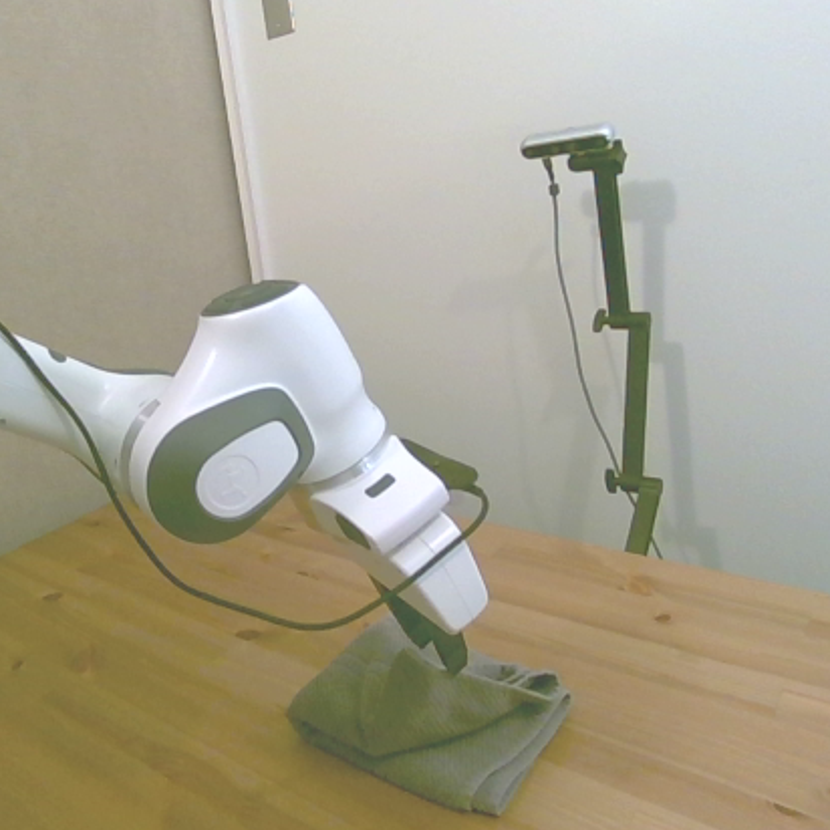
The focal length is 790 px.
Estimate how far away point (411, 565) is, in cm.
50.7
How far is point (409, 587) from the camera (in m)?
0.55
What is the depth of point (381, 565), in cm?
57.6
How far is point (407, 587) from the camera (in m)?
0.55
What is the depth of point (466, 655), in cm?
62.7
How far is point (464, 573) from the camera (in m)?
0.52
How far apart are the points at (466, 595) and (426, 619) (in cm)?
8.1
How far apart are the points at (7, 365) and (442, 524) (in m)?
0.30
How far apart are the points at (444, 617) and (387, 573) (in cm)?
6.8
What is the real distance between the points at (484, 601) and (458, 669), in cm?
13.0
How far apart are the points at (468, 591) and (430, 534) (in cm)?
4.6
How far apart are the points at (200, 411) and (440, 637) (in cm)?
27.3
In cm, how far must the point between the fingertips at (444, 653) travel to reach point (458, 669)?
2.6
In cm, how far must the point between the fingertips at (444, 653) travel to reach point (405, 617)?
4.4
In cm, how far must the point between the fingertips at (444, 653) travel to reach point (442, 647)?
5.0
